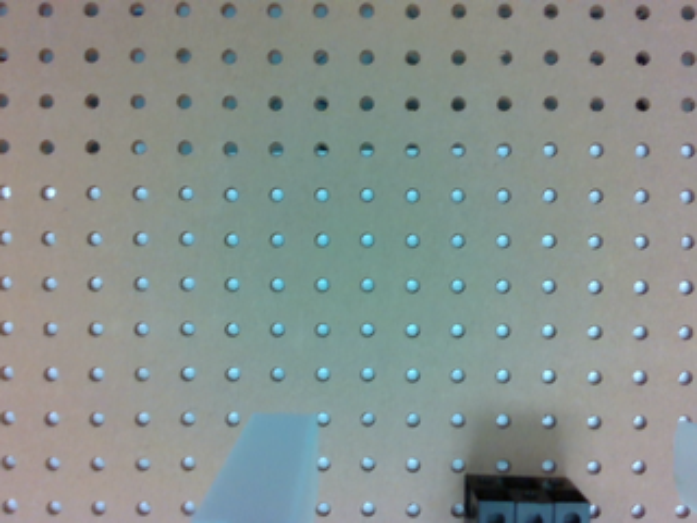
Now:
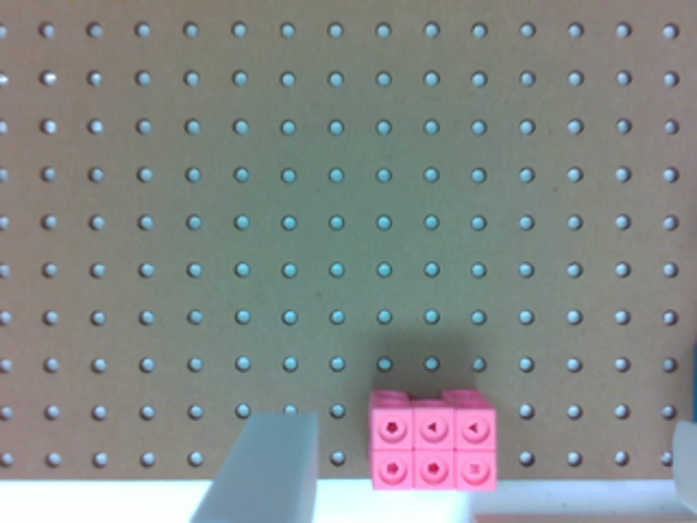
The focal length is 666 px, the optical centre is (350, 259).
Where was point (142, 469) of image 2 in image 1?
out of view
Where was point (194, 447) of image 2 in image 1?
out of view
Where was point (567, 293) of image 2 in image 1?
out of view
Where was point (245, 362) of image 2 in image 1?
out of view
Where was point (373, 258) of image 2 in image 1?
out of view
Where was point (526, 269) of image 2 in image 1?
out of view
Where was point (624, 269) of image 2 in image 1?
out of view
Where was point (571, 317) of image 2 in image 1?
out of view
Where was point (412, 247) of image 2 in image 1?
out of view
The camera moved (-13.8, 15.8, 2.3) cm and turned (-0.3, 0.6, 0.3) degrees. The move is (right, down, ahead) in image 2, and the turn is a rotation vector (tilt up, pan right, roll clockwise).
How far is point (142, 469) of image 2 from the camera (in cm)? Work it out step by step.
Match in image 1: out of view, so can't triangulate
Depth ≈ 35.7 cm
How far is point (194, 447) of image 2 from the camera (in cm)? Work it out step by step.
Match in image 1: out of view, so can't triangulate
Depth ≈ 35.7 cm
